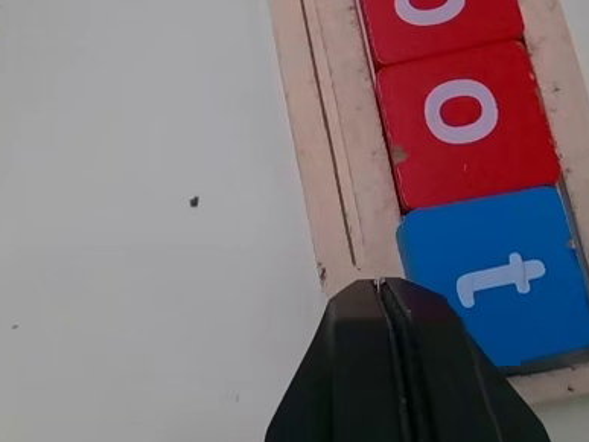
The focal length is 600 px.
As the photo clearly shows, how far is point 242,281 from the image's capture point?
131mm

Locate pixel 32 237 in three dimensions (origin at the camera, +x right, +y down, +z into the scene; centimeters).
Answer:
(-6.0, 0.4, 14.1)

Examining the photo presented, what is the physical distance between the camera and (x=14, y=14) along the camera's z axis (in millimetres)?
155

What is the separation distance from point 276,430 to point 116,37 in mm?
114

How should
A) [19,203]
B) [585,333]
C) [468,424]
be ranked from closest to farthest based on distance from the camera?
[468,424] < [585,333] < [19,203]

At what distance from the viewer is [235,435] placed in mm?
125

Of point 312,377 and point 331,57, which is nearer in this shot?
point 312,377

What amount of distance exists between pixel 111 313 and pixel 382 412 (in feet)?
0.28

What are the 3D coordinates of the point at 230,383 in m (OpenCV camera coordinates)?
(-0.013, 0.035, 0.127)

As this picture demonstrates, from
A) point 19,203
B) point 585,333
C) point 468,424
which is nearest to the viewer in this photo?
point 468,424

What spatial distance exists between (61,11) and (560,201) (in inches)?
4.95

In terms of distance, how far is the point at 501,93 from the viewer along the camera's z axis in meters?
0.12

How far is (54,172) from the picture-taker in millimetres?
144

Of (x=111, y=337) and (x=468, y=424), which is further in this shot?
(x=111, y=337)

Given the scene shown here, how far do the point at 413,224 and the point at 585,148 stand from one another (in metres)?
0.04

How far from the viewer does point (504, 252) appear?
0.360 ft

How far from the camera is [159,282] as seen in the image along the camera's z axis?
0.440 ft

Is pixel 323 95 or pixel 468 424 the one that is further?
pixel 323 95

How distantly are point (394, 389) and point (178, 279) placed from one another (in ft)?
0.25

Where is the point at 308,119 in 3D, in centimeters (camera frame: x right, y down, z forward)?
(0.3, -2.2, 13.1)

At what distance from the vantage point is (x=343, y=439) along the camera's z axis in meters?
0.06

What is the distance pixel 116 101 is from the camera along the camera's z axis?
146mm
